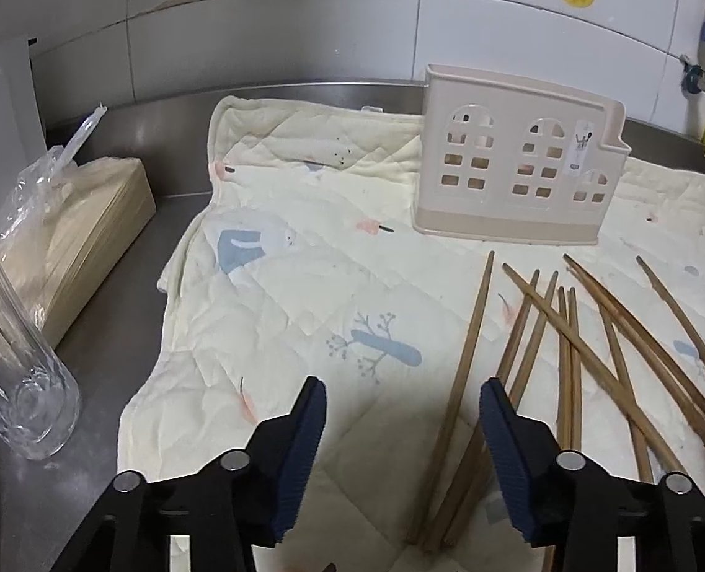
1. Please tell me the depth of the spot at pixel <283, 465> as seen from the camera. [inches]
3.1
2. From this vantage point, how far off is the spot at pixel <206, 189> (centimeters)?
41.6
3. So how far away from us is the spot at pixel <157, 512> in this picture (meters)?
0.066
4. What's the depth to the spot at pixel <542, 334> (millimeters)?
239
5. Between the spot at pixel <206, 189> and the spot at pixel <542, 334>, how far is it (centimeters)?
38.0
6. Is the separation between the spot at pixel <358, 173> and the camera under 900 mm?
Yep
